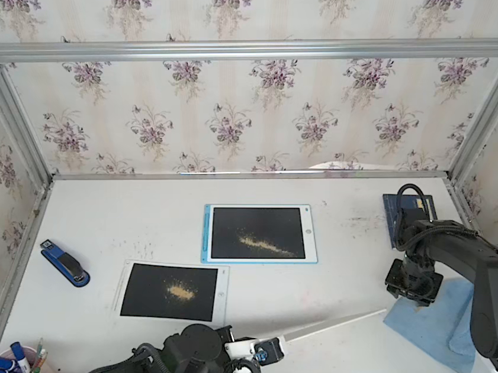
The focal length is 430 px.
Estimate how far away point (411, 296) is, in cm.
88.9
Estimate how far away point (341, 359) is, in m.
0.907
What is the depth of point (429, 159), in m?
1.263
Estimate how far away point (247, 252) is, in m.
1.074
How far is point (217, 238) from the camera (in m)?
1.093
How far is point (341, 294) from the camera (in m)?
0.995
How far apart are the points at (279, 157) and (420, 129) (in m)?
0.389
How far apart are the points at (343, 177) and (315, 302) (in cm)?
44.5
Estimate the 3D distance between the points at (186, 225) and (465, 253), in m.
0.678
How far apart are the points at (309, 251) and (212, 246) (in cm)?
23.9
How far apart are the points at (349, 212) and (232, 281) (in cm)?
38.1
